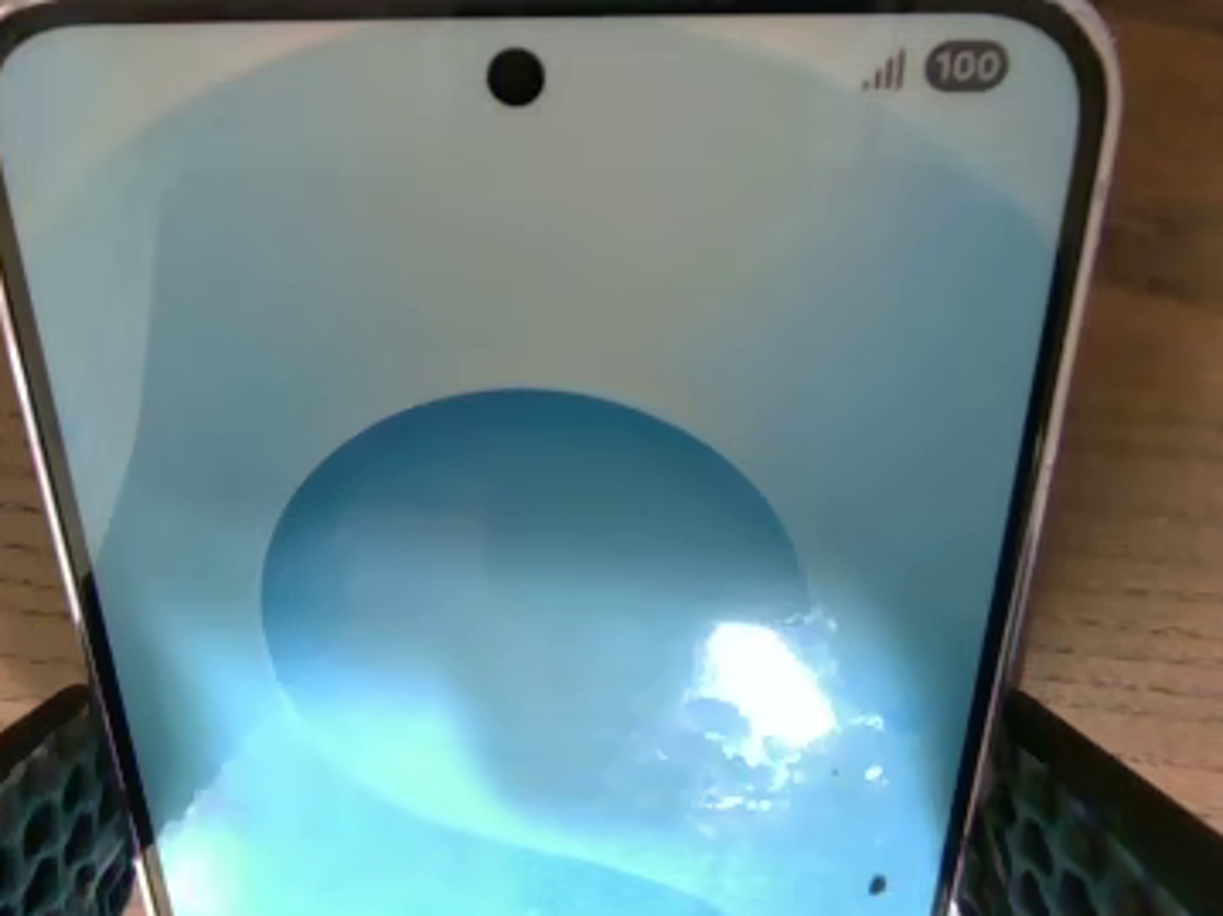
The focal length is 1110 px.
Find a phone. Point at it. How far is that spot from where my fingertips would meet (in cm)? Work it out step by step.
Where the fingertips would meet: at (518, 761), depth: about 9.5 cm
Phone: at (539, 280), depth: about 6.9 cm
Forward = object depth - fingertip depth = 6.9 - 9.5 = -2.6 cm
Right of the fingertips: about 0.2 cm
Down from the fingertips: about -3.9 cm
Distance = sqrt(forward^2 + right^2 + down^2) = sqrt((-2.6)^2 + 0.2^2 + (-3.9)^2) = 4.7 cm
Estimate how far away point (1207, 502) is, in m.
0.085
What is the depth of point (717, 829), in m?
0.087
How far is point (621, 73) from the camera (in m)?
0.063
